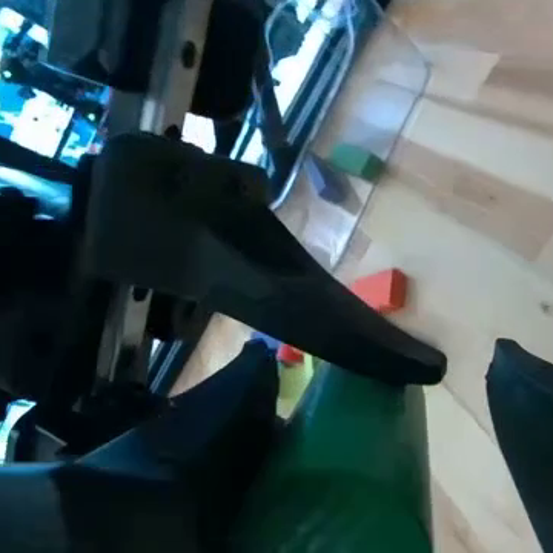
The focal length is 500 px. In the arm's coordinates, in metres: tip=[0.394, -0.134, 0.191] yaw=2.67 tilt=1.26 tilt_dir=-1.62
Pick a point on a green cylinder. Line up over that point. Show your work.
Green cylinder: at (338, 496)
Where the gripper would land: (381, 367)
Error right in the image: about 0.005 m (as if seen from straight overhead; perspective puts the point's pixel left of the landing spot)
Error up in the image: about -0.031 m
Image right, in the arm's axes = (cos(yaw), sin(yaw)) = (cos(2.67), sin(2.67)) = (-0.891, 0.454)
Image up, in the arm's axes = (-sin(yaw), cos(yaw)) = (-0.454, -0.891)
Move = error right * image right + error up * image up = 0.005 * (-0.891, 0.454) + (-0.031) * (-0.454, -0.891) = (0.010, 0.030) m
New position = tip + move = (0.394, -0.134) + (0.010, 0.030) = (0.404, -0.104) m
Distance to move = sqrt(0.010^2 + 0.030^2) = 0.032 m
Lined up already (within 0.02 m)? 0.032 >= 0.02, so no
